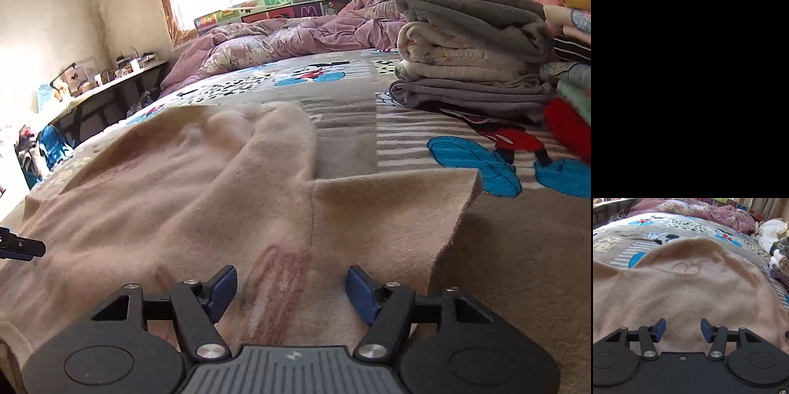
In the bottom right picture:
Okay, the spread beige fleece garment at (682, 291) versus the spot at (661, 250): which one's closer to the camera? -> the spread beige fleece garment at (682, 291)
The crumpled pink quilt at (697, 209) is how far from the camera? Give it in inches. Roughly is fine. -> 40 inches
farther from camera: the spot at (611, 321) than the spot at (717, 223)? -> no
I want to know how far the spot at (627, 242) is from the camera. Give it in inches. Roughly is fine. -> 14 inches
Depth estimate for the spot at (632, 287), please. Give it in inches. Roughly is fine. -> 8 inches
Looking at this photo, what's the depth of the spot at (722, 303)? Give it in inches. Roughly is fine. -> 9 inches
If I'm looking through this camera, how far away is the spot at (634, 218)? Give it in inches. Roughly is fine. -> 26 inches
